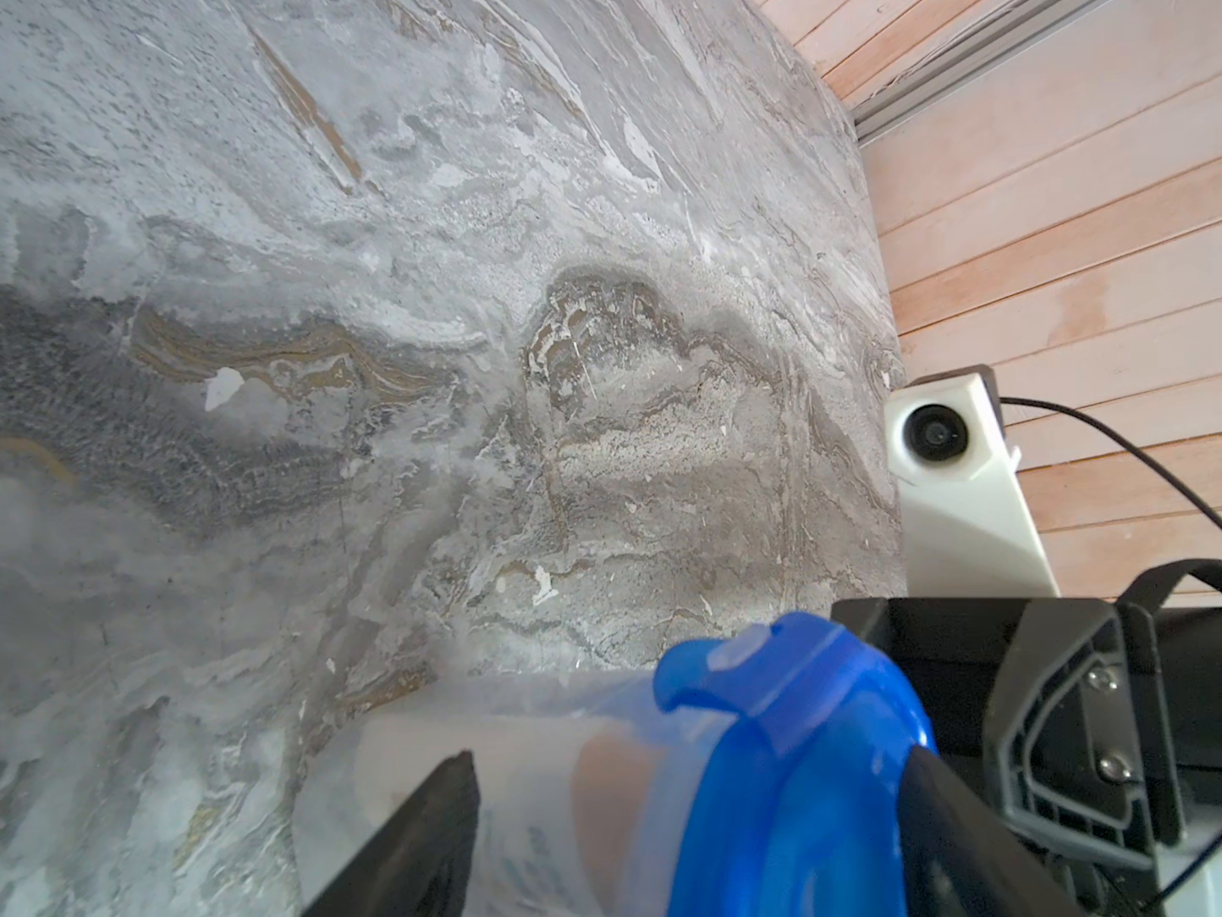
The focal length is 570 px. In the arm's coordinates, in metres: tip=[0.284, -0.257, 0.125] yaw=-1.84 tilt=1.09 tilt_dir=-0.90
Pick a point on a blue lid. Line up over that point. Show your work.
Blue lid: at (790, 845)
Spot straight below the gripper: (396, 729)
Error right in the image ≈ 0.010 m
Error up in the image ≈ -0.010 m
Image right, in the arm's axes = (cos(yaw), sin(yaw)) = (cos(-1.84), sin(-1.84)) = (-0.266, -0.964)
Image up, in the arm's axes = (-sin(yaw), cos(yaw)) = (0.964, -0.266)
Move = error right × image right + error up × image up = 0.010 × (-0.266, -0.964) + (-0.010) × (0.964, -0.266) = (-0.012, -0.007) m
Goal = tip + move = (0.284, -0.257) + (-0.012, -0.007) = (0.272, -0.264) m
Length of the move = √((-0.012)² + (-0.007)²) = 0.014 m
Lined up to begin with (within 0.02 m)? 0.014 < 0.02, so yes
